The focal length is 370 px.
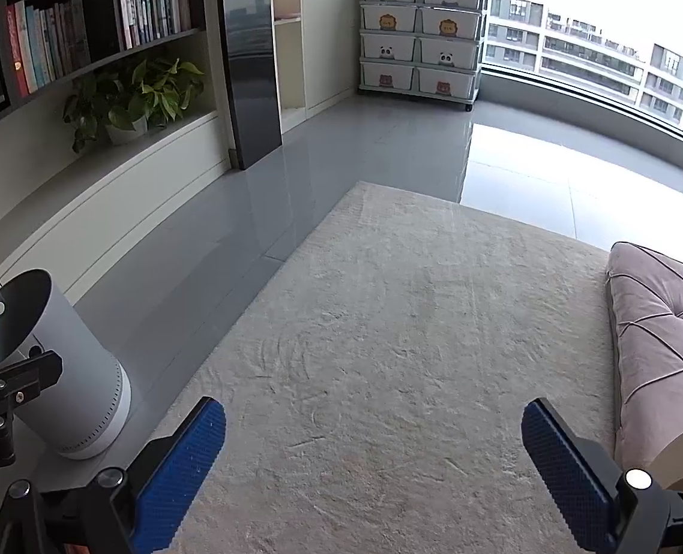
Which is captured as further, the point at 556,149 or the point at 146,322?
the point at 556,149

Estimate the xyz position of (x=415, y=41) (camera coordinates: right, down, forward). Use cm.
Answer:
(36.3, -127.3, 166.8)

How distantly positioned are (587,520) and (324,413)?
1.881 feet

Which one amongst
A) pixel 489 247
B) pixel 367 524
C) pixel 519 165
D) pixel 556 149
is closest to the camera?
pixel 367 524

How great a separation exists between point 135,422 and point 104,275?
1.705ft

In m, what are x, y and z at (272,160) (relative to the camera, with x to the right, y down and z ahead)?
(-0.270, -0.449, 1.360)

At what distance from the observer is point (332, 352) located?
0.693m

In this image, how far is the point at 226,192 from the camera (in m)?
1.191

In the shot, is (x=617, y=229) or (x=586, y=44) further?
(x=586, y=44)

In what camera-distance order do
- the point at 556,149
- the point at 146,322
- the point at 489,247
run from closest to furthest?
the point at 146,322 → the point at 489,247 → the point at 556,149

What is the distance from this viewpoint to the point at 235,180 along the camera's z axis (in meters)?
1.256

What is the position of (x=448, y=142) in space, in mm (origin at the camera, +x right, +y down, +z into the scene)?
(442, -574, 1448)

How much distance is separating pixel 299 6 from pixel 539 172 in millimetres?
1227

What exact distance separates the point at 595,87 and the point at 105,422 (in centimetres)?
291.1

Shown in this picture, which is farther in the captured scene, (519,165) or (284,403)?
(519,165)

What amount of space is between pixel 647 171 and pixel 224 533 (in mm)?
2274

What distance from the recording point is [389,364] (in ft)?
2.183

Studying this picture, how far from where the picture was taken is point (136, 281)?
35.02 inches

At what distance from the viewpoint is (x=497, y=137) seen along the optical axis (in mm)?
1531

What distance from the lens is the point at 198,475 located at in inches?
3.68

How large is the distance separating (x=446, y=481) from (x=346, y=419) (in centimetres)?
19.7

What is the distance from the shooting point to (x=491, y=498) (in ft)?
1.520

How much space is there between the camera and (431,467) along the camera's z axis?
515 millimetres
